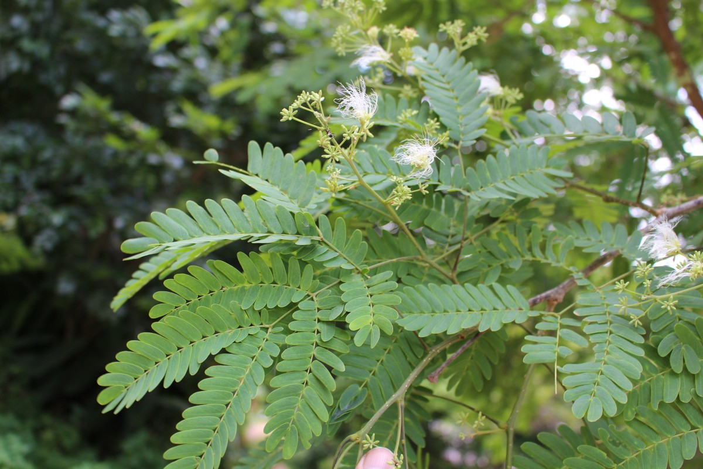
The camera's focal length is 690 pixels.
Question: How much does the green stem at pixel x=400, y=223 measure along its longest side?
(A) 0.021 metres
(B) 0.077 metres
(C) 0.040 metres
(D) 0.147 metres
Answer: B

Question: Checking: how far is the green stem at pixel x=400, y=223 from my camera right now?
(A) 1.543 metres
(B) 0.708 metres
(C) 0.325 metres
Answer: C

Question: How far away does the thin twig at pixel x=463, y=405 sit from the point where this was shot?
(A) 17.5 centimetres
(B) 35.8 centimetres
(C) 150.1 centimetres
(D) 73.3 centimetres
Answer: B

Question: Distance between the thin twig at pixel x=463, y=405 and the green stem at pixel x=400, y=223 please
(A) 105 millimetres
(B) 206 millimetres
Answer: A

